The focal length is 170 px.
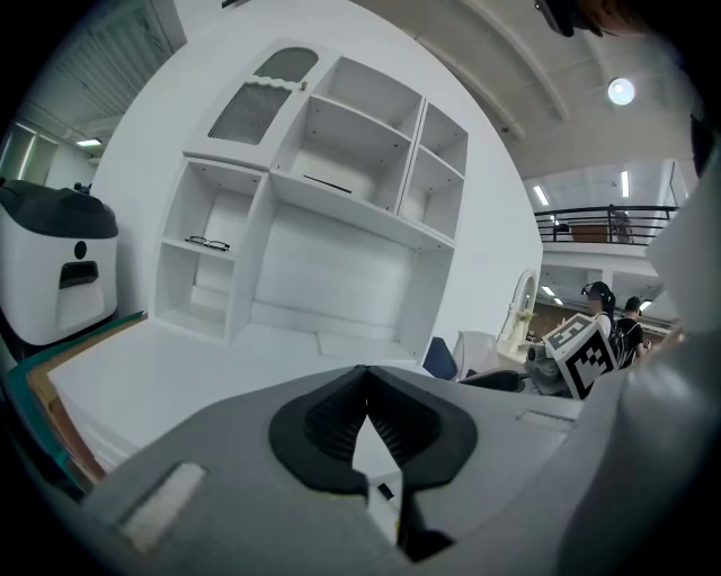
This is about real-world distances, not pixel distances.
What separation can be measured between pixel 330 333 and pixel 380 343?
0.236 m

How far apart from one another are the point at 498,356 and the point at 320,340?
148.2 cm

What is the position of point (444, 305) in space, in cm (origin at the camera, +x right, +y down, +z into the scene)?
(49.8, 13.0, 98.2)

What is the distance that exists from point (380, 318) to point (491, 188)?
4.325 ft

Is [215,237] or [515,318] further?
[515,318]

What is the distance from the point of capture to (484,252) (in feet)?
3.499

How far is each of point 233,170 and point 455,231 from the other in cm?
79.4

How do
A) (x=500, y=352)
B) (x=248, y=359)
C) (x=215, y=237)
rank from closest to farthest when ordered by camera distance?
1. (x=248, y=359)
2. (x=215, y=237)
3. (x=500, y=352)

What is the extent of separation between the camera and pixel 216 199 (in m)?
0.524

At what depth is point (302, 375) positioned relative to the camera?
0.412 metres

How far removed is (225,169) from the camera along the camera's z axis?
1.143ft

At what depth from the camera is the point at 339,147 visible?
2.093ft

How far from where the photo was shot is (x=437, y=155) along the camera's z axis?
2.636ft

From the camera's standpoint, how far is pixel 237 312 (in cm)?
45.0

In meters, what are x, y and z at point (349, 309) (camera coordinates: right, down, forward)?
(-0.063, 0.119, 0.781)

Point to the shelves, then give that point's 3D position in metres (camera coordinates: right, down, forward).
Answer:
(339, 180), at (-0.104, -0.458, 0.676)

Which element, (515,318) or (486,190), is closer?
(486,190)

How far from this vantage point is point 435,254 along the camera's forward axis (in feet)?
2.382
